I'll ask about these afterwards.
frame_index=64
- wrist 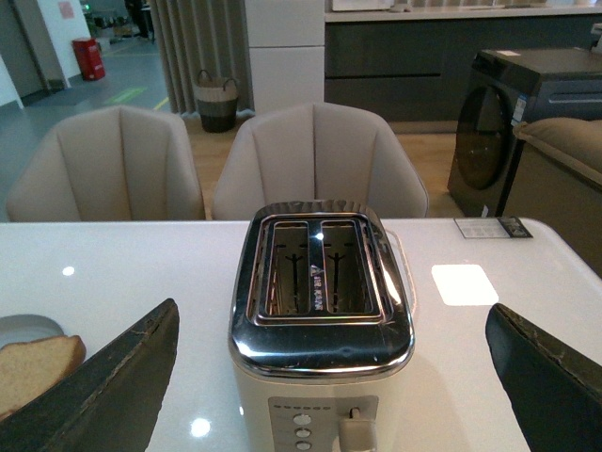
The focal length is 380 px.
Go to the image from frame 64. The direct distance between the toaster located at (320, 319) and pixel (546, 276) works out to 530 millimetres.
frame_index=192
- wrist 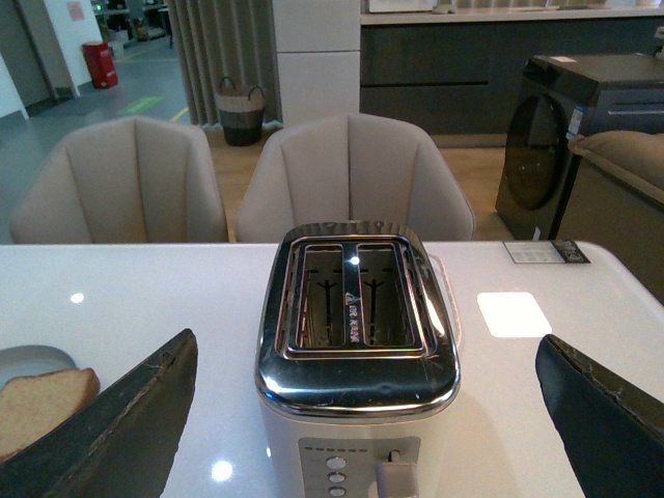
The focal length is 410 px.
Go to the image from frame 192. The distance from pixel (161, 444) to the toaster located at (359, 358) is 223 millimetres.
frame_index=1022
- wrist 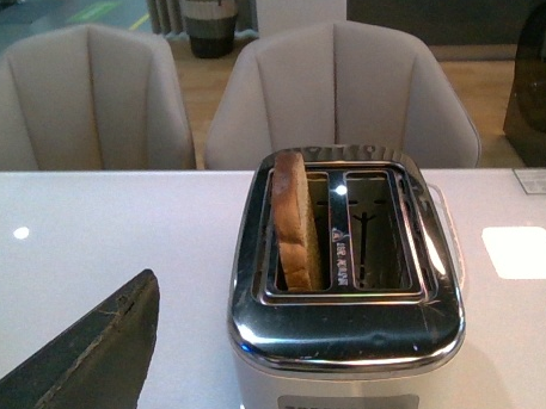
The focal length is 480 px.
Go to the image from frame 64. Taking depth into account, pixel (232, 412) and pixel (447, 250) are 473 millimetres apart.
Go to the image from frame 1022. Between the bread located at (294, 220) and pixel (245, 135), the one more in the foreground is the bread located at (294, 220).
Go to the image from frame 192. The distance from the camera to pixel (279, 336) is 315 millimetres.
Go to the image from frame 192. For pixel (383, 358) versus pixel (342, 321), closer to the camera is pixel (383, 358).
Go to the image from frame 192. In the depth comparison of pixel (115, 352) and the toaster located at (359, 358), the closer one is the toaster located at (359, 358).
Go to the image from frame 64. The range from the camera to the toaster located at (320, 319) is 300 millimetres.
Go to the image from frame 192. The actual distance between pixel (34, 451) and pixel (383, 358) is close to 250 millimetres.
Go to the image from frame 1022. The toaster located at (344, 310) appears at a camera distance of 290 millimetres.
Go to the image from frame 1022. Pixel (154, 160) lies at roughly 953 millimetres from the camera.
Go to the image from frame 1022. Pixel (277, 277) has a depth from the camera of 323 millimetres.
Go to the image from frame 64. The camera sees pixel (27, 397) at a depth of 387 millimetres.
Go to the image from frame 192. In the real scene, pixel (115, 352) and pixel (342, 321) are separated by 378 millimetres, point to point.
